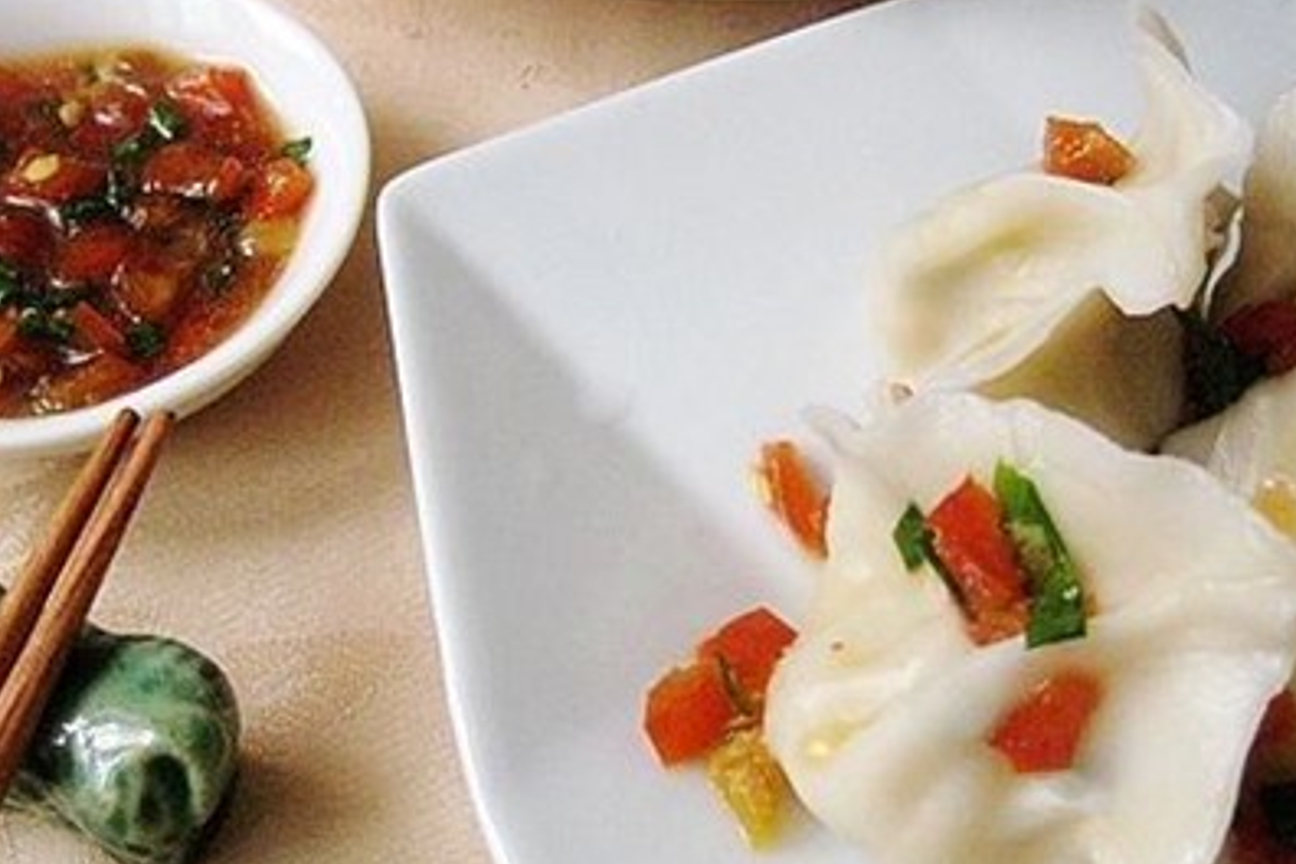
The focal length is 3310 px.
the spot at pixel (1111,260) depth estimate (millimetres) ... 381
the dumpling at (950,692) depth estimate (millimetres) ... 350
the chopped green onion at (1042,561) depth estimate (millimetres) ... 359
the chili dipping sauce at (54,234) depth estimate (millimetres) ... 425
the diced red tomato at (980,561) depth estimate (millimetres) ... 359
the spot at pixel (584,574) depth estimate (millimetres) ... 368
